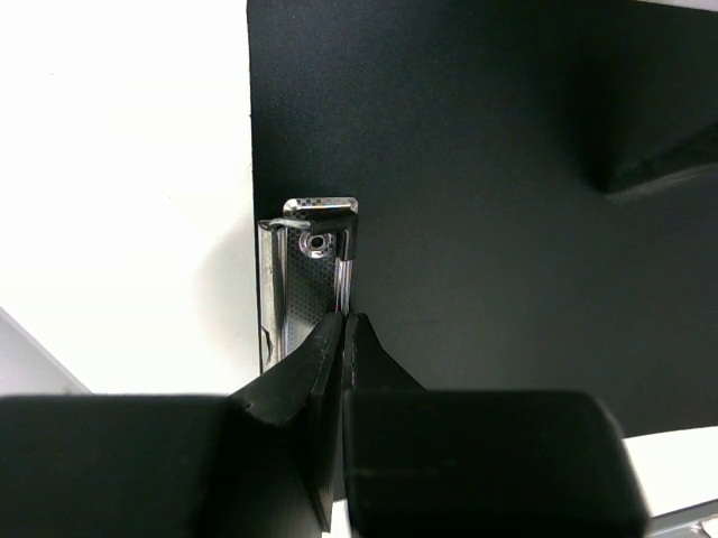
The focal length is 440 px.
Input: In this picture, how far from the camera is the spot at pixel column 517, row 107 (cm)? A rough figure will do.
Output: 20
Input: Which one is closer up, the spot at pixel column 516, row 296 or the spot at pixel column 494, row 441?
Output: spot at pixel column 494, row 441
Input: What's the camera depth reading for the spot at pixel column 523, row 64 (cm)? A rough figure will do.
Output: 19
Input: Which of the spot at pixel column 245, row 140 and the spot at pixel column 416, row 91 is at the front, depth-wise?
Output: spot at pixel column 416, row 91
Input: Along the viewing direction, how far away is the spot at pixel column 532, row 68 (cm)? A rough figure will do.
Output: 19
Input: So how far is the spot at pixel column 416, row 91 from the spot at pixel column 523, row 64 (cm)? A rough figure will do.
Output: 5
